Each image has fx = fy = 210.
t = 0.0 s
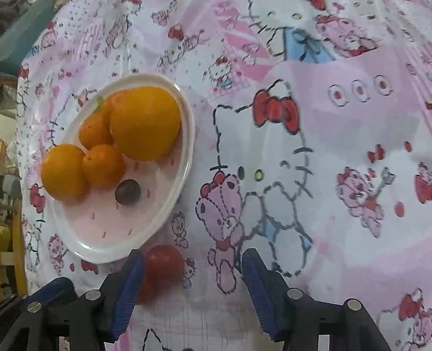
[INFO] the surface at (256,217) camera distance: 5.0 inches.
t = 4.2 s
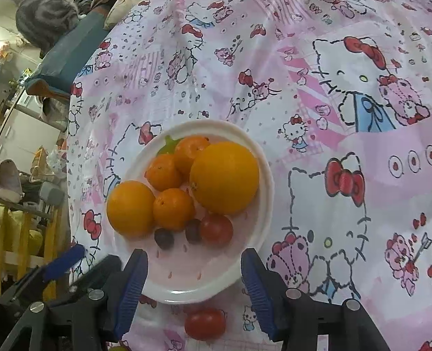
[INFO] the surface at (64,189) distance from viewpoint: 61.5 inches.
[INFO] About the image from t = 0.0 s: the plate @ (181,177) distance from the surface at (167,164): 1.6 inches.
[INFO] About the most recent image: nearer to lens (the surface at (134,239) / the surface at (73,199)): The surface at (134,239).
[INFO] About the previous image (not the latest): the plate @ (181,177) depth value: 5.7 inches.
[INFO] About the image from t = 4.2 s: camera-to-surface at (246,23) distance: 10.8 inches.
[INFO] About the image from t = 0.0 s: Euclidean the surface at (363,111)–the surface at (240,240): 5.2 inches.
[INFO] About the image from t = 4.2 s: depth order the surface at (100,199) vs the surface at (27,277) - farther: The surface at (100,199).
